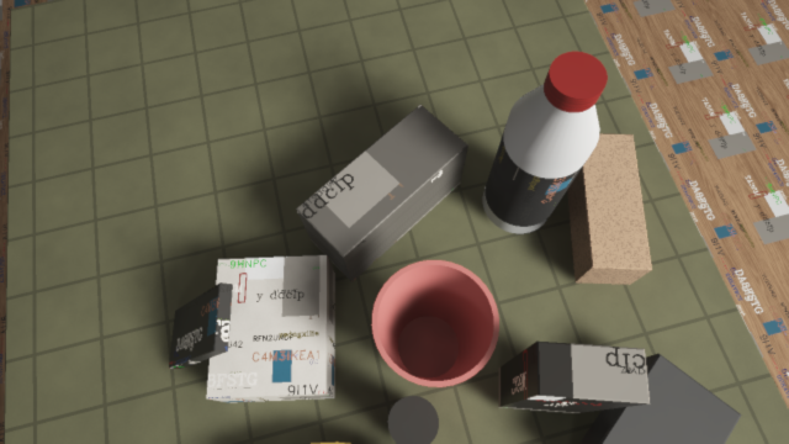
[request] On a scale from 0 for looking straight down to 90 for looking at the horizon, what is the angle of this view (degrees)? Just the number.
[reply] 22
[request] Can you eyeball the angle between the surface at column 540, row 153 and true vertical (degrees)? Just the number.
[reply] 24
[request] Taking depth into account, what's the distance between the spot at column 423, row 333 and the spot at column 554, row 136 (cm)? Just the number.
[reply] 17.1
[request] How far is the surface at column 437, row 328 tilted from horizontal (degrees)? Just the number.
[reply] 0
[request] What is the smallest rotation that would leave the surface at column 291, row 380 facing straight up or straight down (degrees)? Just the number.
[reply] 0
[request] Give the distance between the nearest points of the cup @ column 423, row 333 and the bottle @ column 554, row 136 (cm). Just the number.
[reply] 7.4
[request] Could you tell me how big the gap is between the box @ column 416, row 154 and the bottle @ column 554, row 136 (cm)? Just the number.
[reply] 2.0
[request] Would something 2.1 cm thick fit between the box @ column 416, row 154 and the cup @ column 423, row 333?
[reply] Yes.
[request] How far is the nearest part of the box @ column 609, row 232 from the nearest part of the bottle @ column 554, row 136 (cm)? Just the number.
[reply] 1.3
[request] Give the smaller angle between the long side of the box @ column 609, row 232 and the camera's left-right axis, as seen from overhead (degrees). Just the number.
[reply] 88
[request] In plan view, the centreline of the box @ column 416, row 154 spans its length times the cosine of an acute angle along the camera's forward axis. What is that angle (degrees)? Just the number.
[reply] 48
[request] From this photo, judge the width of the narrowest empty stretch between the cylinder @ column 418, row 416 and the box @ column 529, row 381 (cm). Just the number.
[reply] 4.7
